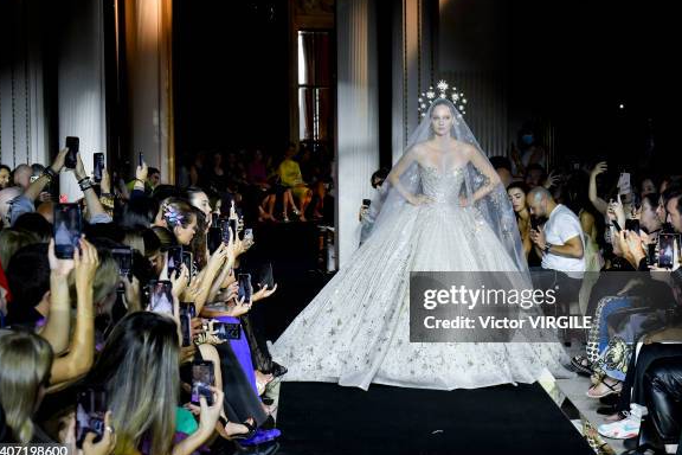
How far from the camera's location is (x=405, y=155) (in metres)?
8.18

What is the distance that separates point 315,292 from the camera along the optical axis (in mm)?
11634

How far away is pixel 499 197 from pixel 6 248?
3823 mm

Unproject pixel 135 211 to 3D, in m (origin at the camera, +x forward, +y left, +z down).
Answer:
(6.35, 0.98, -0.08)

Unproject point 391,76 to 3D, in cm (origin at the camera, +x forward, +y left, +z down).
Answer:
(1292, -49, -146)

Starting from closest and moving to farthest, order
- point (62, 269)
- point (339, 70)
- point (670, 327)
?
point (62, 269) → point (670, 327) → point (339, 70)

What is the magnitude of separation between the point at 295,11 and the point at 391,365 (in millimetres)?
15928

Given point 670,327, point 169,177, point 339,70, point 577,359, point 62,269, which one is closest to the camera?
point 62,269

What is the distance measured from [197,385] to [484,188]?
4443mm

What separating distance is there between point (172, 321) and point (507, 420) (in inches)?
122

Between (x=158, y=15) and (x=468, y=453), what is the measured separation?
10073mm

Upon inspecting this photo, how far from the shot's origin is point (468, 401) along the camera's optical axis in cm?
686

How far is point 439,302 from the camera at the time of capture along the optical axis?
24.7 feet

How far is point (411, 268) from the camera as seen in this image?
7655 mm

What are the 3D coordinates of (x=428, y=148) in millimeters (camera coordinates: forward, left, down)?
(8139, -532, -481)

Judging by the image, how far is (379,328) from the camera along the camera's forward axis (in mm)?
7488

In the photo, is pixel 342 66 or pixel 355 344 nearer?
pixel 355 344

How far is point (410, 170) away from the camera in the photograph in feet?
26.9

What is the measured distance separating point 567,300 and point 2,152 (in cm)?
498

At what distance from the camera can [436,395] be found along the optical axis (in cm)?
704

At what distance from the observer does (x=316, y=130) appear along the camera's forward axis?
2305 centimetres

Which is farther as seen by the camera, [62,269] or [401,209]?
[401,209]

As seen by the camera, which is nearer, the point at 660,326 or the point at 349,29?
the point at 660,326
